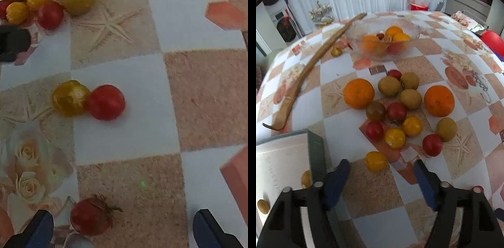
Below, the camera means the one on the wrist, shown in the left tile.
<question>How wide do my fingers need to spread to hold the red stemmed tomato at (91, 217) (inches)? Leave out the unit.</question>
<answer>0.9</answer>
